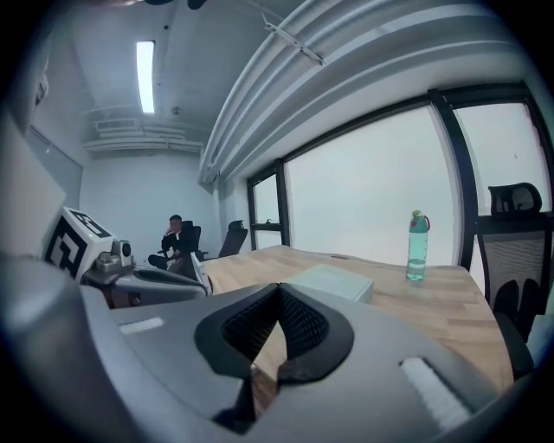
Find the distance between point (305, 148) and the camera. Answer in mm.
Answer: Depth: 1264 millimeters.
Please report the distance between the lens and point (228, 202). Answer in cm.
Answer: 246.6 centimeters, roughly.
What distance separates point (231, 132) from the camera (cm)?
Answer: Looks like 123.2 centimeters.
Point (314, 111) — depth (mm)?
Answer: The camera is 811 millimeters from point (314, 111).
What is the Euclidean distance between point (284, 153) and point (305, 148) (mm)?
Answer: Somewhere around 289 millimeters.
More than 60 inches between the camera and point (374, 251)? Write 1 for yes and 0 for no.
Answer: 0
